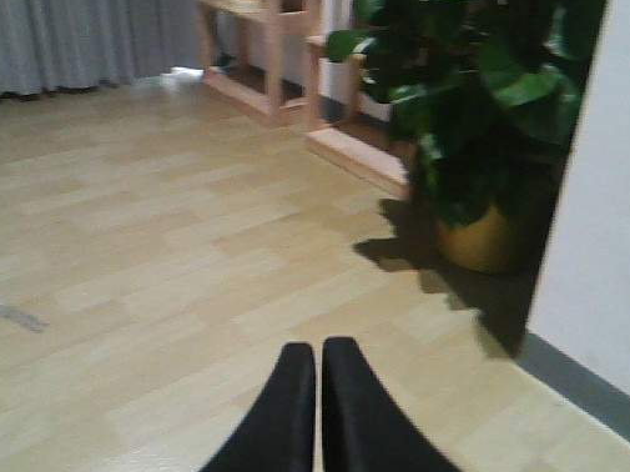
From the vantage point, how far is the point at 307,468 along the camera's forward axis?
0.261 ft

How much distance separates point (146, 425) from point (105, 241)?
0.782 m

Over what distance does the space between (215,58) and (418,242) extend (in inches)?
74.29

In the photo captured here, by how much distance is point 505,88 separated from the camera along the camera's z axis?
4.193 ft

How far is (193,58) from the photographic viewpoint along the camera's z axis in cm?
343.9

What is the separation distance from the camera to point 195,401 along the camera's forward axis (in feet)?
4.482

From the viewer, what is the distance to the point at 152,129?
276.2 cm

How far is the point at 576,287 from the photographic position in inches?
52.03

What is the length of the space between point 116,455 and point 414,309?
84.7 centimetres

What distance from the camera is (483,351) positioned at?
156.5 centimetres

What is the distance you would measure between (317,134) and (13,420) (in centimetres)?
168.5

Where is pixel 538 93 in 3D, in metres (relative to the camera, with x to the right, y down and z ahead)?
(0.464, -0.297, 1.283)

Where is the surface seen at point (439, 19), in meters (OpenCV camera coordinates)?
(0.268, -0.466, 1.323)

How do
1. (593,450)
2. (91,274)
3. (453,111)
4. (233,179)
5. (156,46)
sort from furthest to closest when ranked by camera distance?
1. (156,46)
2. (233,179)
3. (91,274)
4. (453,111)
5. (593,450)

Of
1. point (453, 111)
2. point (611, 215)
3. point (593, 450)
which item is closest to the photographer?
point (611, 215)

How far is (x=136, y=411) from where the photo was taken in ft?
4.370

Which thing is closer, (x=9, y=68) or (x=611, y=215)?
(x=611, y=215)

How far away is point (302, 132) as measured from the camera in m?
2.808

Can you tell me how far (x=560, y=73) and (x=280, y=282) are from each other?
2.996 ft

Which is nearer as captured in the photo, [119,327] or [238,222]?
[119,327]

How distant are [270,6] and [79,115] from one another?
1.033 meters

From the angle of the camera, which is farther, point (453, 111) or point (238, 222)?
point (238, 222)

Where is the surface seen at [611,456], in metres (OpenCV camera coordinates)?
(0.616, 0.458, 1.294)
